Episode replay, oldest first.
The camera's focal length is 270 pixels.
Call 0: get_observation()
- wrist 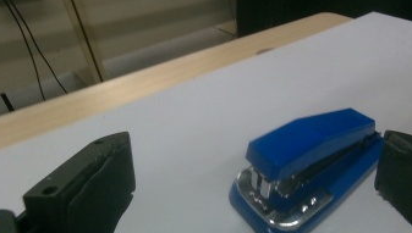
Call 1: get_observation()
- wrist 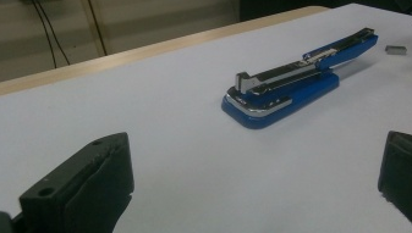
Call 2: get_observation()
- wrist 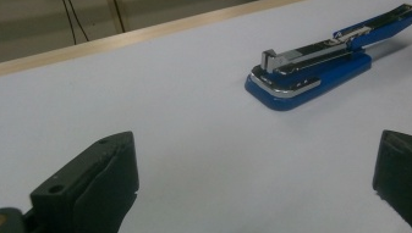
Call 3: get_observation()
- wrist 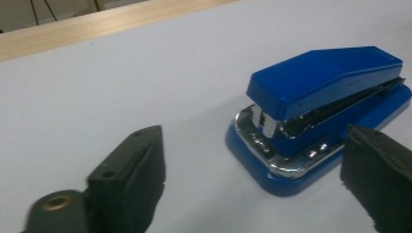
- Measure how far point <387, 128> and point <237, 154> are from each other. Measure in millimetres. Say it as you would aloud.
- One hundred four millimetres
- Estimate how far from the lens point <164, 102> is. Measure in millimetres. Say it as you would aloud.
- One hundred ninety millimetres
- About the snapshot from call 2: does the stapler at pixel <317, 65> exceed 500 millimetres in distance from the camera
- No
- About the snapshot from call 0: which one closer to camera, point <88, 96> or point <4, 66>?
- Point <88, 96>
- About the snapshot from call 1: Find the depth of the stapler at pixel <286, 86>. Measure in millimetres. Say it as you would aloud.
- Two hundred fifty-six millimetres
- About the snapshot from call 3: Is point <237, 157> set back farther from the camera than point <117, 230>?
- Yes
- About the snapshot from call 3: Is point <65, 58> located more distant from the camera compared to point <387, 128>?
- Yes
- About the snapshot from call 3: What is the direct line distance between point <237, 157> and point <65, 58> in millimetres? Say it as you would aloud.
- One hundred seventy-one millimetres
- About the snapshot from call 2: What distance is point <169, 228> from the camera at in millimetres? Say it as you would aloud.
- One hundred fifty-two millimetres
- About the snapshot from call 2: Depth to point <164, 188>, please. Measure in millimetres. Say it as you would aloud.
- One hundred seventy-four millimetres
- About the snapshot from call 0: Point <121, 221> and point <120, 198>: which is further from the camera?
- Point <121, 221>
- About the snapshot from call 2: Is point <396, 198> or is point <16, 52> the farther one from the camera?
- Point <16, 52>
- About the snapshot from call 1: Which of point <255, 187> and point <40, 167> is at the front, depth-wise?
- Point <255, 187>
